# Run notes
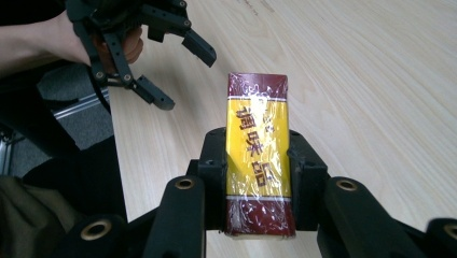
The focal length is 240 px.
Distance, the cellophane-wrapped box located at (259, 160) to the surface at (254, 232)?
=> 25 millimeters.
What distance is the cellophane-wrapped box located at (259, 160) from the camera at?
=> 87 millimeters.
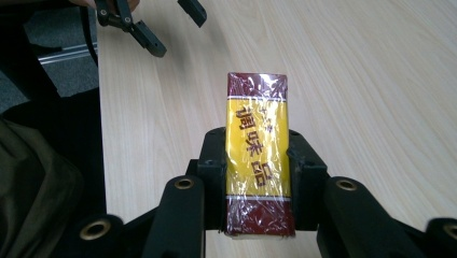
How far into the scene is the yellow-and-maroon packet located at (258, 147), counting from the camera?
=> 87 millimeters.
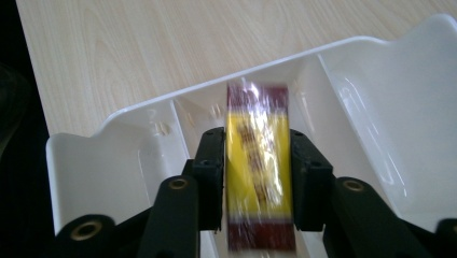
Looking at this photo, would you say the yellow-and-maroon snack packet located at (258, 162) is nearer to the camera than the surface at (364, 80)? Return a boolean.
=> True
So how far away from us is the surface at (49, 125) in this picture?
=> 220 millimeters.
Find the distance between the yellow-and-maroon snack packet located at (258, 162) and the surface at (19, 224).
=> 354 millimeters.
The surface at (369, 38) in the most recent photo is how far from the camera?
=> 173 millimeters.
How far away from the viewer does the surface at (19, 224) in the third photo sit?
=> 289 millimeters.
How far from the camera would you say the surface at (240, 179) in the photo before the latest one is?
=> 83 millimeters.
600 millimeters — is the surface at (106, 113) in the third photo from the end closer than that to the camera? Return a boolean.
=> False
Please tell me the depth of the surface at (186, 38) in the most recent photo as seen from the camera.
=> 239 millimeters.
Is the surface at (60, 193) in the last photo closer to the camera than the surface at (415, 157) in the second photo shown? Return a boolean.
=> True
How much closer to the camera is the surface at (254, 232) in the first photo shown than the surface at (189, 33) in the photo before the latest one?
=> 291 millimeters.
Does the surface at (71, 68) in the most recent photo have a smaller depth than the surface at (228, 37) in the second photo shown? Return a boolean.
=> True
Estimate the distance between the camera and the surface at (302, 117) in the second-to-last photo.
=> 302 millimeters.
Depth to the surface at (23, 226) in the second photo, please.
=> 306 millimeters.
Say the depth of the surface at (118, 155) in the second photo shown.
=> 285 millimeters.
